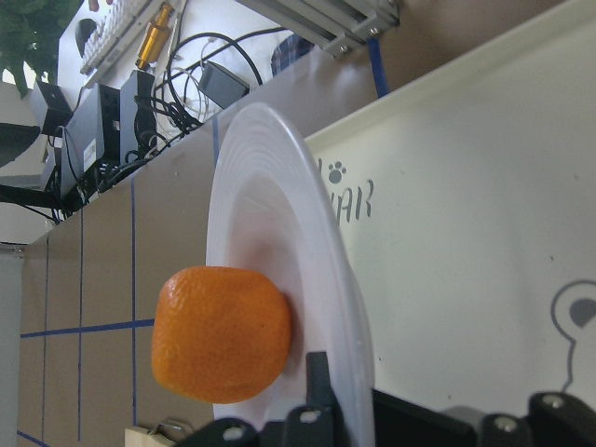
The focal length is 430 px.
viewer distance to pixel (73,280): 87.0 cm
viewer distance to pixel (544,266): 25.5 cm
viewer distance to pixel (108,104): 90.1 cm
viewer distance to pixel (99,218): 78.9 cm
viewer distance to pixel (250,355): 19.8 cm
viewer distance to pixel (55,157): 108.4 cm
